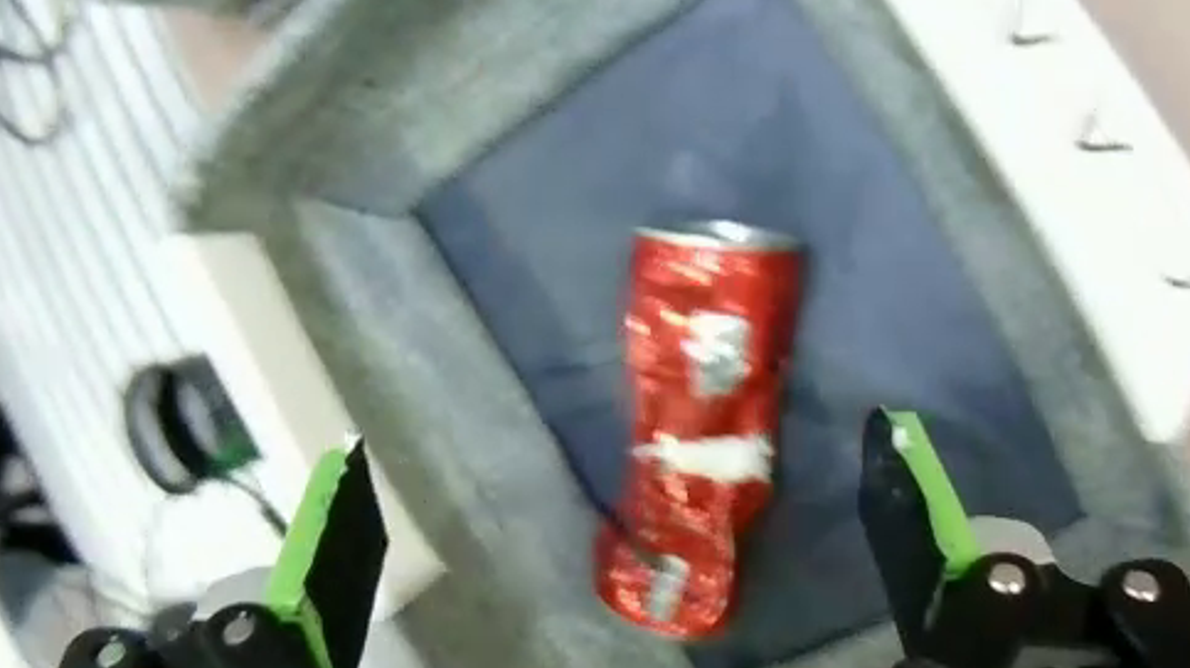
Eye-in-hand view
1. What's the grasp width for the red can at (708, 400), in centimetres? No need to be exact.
5
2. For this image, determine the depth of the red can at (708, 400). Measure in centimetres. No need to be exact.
26
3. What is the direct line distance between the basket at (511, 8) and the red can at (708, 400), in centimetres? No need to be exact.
14
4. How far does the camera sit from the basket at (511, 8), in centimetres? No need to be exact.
29
